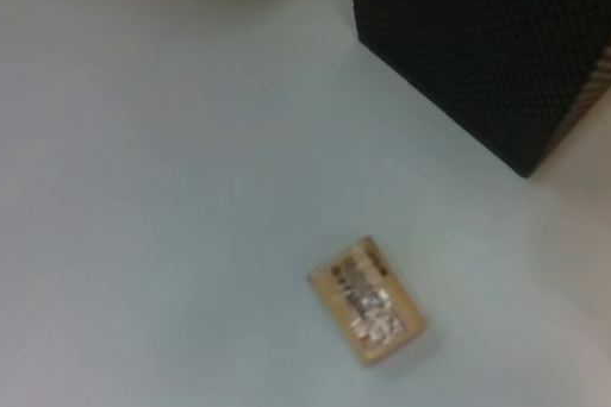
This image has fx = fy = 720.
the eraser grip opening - 21mm
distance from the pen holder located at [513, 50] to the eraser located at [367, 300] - 80mm
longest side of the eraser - 32mm
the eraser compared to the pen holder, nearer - The pen holder
